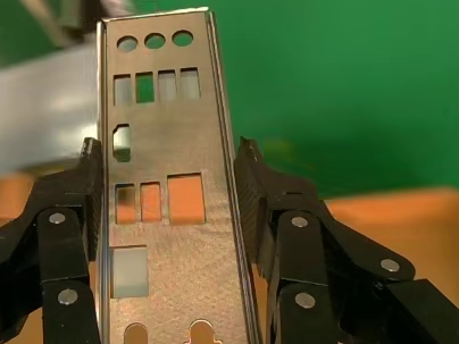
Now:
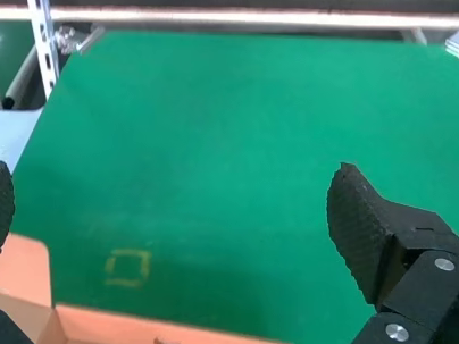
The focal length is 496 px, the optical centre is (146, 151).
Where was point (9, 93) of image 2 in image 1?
[65, 22]
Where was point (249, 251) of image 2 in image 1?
[383, 109]
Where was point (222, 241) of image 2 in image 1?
[353, 108]
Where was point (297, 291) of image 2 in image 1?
[443, 133]
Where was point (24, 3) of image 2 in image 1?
out of view
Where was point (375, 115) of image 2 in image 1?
out of view
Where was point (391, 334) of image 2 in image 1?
on the gripper
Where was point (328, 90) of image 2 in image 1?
out of view
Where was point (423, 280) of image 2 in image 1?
on the gripper
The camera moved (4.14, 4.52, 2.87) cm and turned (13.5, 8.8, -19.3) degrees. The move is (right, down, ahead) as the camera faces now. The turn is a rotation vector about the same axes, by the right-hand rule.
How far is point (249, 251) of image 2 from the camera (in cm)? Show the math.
Same point in image 1: (383, 109)
Lens distortion: small
With the camera's turn undone = (383, 109) rotated by (-13.5, -8.8, 19.3) degrees = (282, 290)
Shift in y = 290 - 251 = 39 px
Pixels from centre = 290 - 151 = 139 px
Depth = (focal length * move down - pixels from centre * move ahead) / shift = (496 * 4.52 - 139 * 2.87) / 39 = (2241.92 - 398.93) / 39 = 1842.99 / 39 = 47.3 cm
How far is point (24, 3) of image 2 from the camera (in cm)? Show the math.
Same point in image 1: out of view, so can't triangulate
Depth ≈ 113.1 cm
